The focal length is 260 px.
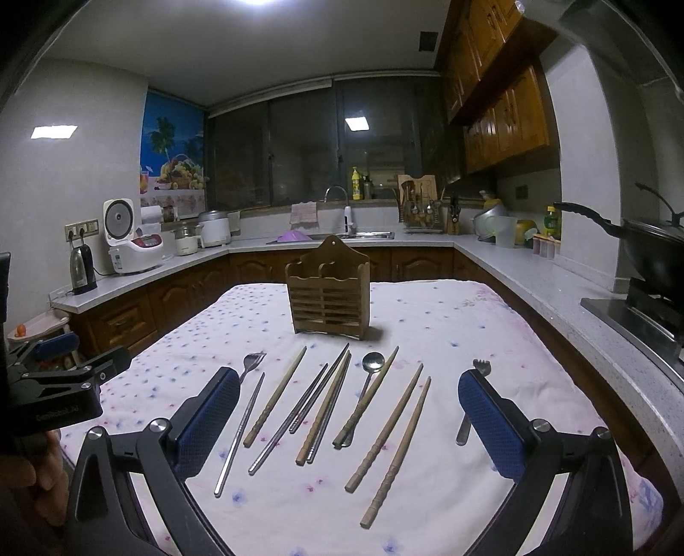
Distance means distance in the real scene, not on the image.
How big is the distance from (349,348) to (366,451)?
0.749 feet

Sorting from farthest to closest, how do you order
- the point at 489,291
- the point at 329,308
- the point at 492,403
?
the point at 489,291, the point at 329,308, the point at 492,403

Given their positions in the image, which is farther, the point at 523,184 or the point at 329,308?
the point at 523,184

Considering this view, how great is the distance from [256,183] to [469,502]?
101.00 inches

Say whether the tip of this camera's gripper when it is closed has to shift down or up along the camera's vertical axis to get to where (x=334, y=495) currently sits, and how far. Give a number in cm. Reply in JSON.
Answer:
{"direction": "down", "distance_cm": 14.7}

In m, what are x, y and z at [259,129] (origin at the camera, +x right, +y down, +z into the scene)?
(-0.831, -1.551, 2.053)

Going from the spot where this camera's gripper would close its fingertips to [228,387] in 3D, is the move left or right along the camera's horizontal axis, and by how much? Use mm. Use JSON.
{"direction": "left", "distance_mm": 48}

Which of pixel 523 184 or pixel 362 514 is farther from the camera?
pixel 523 184

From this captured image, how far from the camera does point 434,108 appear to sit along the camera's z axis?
5.728 feet

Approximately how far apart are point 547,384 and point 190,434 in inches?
16.47

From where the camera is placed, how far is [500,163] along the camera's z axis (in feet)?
3.933

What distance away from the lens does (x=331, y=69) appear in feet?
5.393

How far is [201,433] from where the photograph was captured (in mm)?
69

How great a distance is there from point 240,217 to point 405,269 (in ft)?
5.090

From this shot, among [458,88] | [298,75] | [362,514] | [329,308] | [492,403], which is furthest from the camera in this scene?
[298,75]

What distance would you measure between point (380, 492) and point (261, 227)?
2.233 metres

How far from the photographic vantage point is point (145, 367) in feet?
1.238

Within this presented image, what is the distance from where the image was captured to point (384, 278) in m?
1.520

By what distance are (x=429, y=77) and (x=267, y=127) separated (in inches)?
61.14

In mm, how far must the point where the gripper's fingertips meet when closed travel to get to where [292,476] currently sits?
173

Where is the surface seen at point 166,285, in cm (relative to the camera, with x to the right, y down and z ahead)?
(-92.7, -4.2, 112.5)

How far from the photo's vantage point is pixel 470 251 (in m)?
1.056

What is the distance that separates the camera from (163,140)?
5.052 feet

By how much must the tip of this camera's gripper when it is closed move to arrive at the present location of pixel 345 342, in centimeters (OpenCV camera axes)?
(-0.5, 5.3, 34.7)

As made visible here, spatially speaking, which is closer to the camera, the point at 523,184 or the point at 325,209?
the point at 523,184

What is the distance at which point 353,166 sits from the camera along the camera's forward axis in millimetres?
2022

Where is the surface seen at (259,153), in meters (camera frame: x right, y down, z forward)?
(-0.819, -1.309, 2.121)
